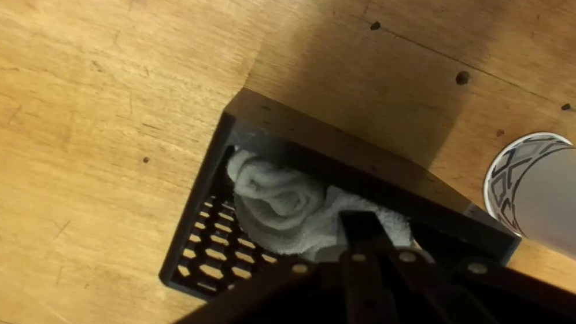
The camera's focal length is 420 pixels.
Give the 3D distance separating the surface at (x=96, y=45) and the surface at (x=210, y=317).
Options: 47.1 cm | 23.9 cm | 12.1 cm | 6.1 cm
23.9 cm
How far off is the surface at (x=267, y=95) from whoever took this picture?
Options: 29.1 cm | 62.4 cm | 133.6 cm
29.1 cm
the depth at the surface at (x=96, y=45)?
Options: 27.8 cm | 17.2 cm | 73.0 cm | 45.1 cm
27.8 cm
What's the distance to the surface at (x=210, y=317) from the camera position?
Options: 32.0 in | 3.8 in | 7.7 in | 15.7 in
3.8 in
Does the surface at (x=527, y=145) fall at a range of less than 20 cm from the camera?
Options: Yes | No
No
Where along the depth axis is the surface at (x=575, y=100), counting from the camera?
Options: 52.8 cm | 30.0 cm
30.0 cm
